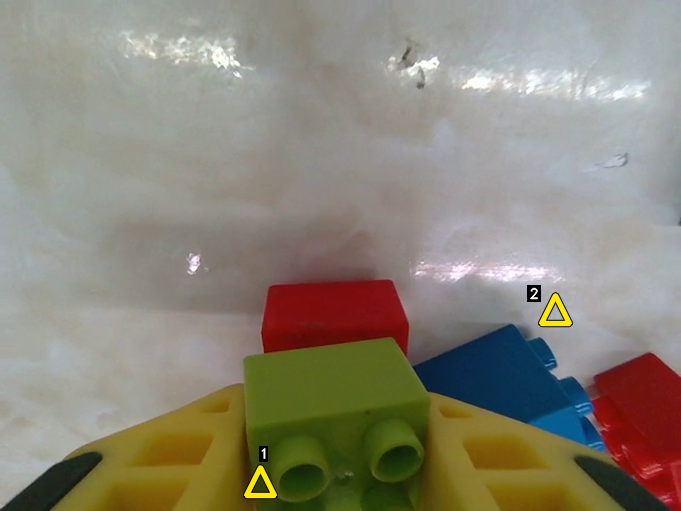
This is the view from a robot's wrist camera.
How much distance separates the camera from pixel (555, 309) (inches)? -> 4.7 inches
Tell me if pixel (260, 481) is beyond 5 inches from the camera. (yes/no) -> No
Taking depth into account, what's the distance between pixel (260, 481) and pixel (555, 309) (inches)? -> 3.7 inches
